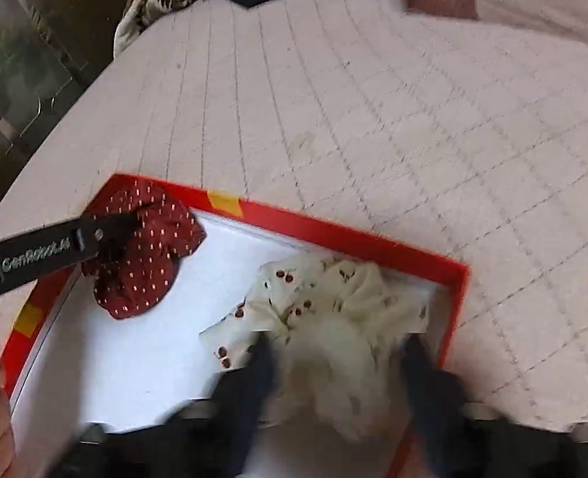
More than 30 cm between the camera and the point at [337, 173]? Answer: No
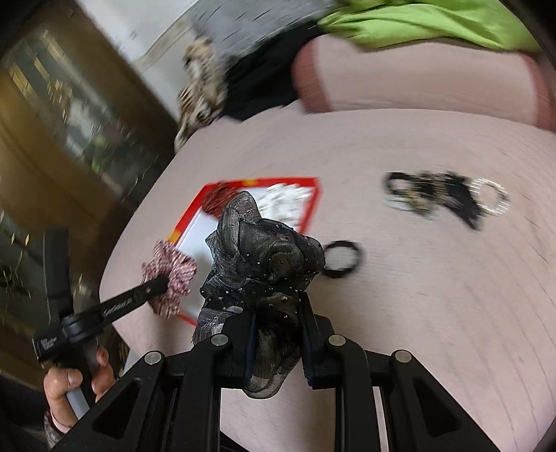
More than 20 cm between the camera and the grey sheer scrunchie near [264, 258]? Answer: No
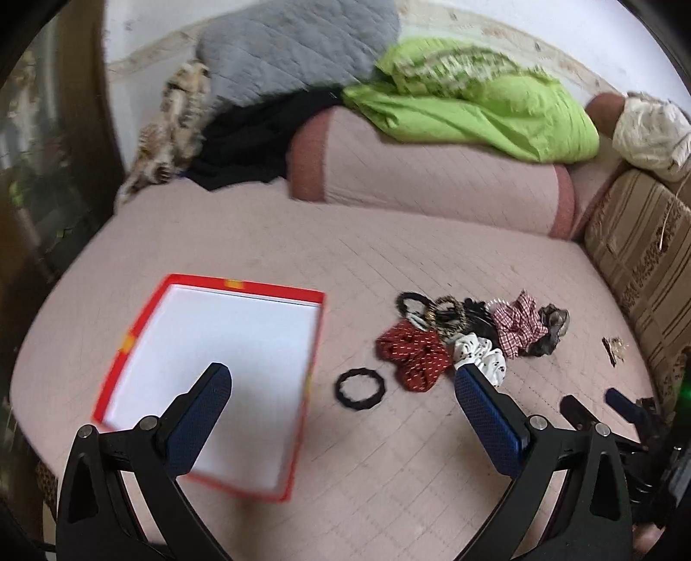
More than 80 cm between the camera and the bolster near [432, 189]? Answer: No
